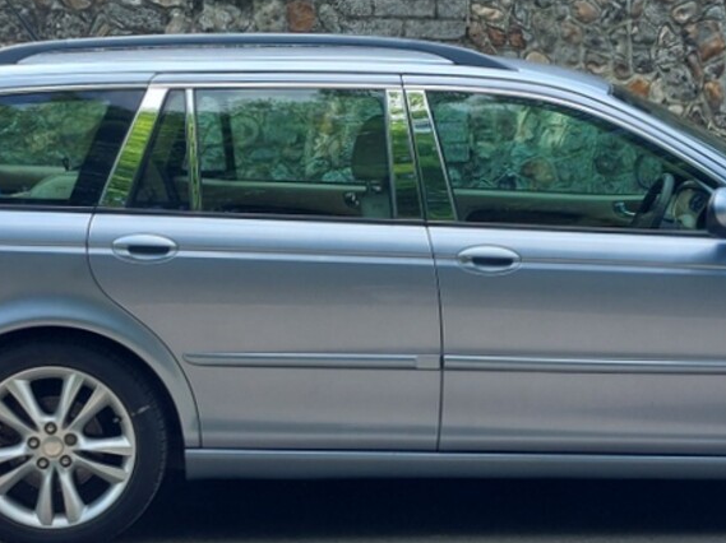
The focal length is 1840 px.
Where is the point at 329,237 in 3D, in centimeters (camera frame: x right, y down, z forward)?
(-11, -12, 641)

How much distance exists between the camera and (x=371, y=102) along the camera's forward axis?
6585 mm

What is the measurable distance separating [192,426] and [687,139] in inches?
79.8

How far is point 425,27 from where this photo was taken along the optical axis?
29.8 ft

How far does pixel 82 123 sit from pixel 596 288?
1908 mm

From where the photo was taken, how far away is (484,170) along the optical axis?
21.3 ft

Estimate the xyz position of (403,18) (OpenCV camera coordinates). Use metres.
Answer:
(0.20, -1.24, 9.07)

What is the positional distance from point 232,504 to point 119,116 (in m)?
1.63

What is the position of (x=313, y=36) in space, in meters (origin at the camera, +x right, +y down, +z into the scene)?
(-0.19, -0.90, 7.11)

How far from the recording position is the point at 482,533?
21.9ft

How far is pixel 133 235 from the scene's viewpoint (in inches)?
252

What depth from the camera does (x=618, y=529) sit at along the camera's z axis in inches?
264

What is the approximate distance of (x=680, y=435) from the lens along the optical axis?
6.39 metres

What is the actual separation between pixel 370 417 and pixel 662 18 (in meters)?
3.46

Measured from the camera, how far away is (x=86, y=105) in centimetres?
662

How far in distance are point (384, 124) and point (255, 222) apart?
58 centimetres

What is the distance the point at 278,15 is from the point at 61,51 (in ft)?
7.19

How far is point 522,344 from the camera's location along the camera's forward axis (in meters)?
6.35
